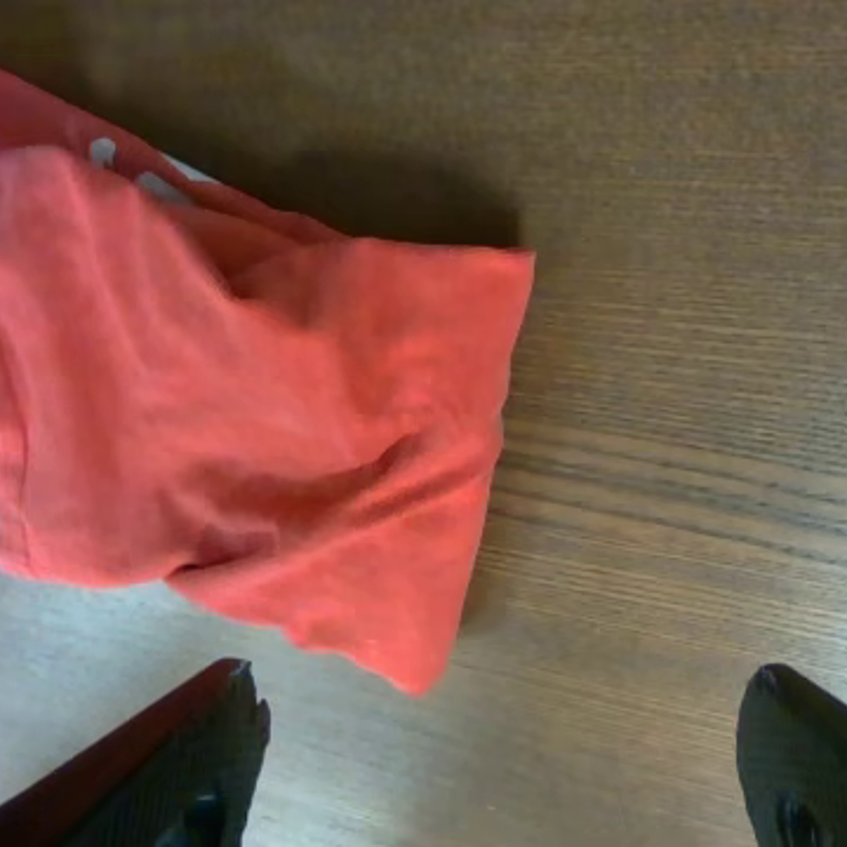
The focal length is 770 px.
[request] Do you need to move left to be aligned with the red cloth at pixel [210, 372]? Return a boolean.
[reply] true
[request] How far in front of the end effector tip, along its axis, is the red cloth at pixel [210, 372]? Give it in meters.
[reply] Around 0.131 m to go.
